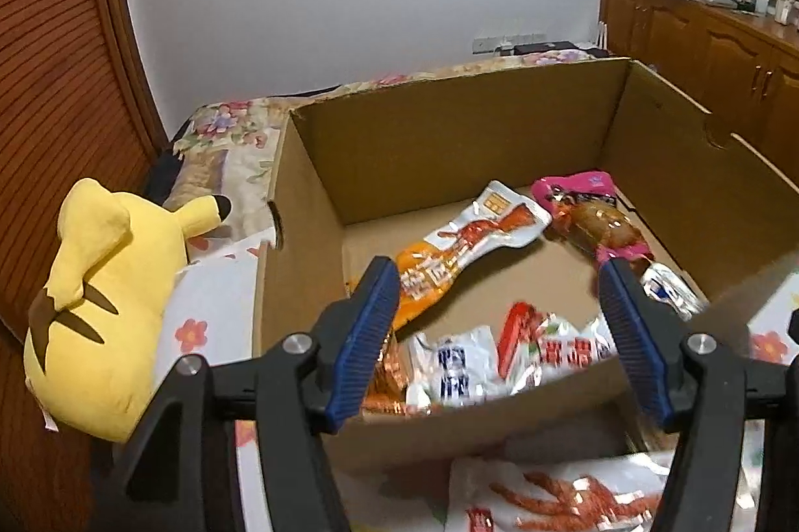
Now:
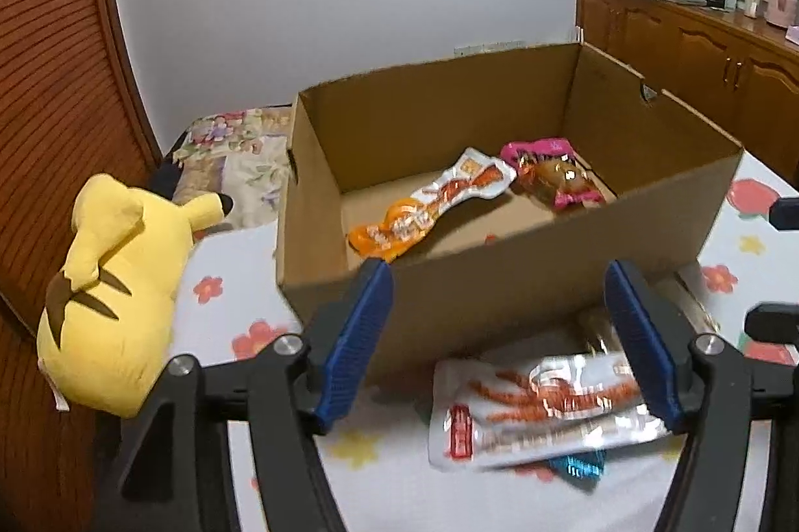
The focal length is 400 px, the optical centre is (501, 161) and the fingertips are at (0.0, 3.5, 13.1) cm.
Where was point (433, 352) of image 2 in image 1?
[449, 447]
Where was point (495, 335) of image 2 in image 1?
[524, 431]
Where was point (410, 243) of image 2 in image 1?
[423, 305]
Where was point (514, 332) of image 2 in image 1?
[545, 423]
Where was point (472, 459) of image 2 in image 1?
out of view
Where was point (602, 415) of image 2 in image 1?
[640, 524]
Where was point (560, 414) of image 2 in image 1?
[595, 524]
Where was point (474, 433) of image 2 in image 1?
out of view
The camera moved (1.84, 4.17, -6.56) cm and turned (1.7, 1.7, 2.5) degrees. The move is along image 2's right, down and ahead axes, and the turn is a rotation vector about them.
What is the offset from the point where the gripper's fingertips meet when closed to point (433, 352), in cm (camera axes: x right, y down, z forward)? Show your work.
Match in image 1: (449, 447)
Lens distortion: too large to triangulate
Depth ≈ 23.0 cm
Right of the camera ≈ -4.3 cm
Down from the camera ≈ 12.1 cm
From the fingertips = (right, down, depth) − fingertips = (-4.3, 12.1, 23.0) − (0.0, 3.5, 13.1) = (-4.3, 8.6, 9.9) cm
Between the fingers? no
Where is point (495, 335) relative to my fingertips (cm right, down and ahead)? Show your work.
Match in image 1: (524, 431)
Lens distortion: too large to triangulate
Depth ≈ 24.7 cm
Right of the camera ≈ -0.4 cm
Down from the camera ≈ 11.6 cm
From the fingertips = (right, down, depth) − fingertips = (-0.4, 11.6, 24.7) − (0.0, 3.5, 13.1) = (-0.4, 8.1, 11.6) cm
Between the fingers? no
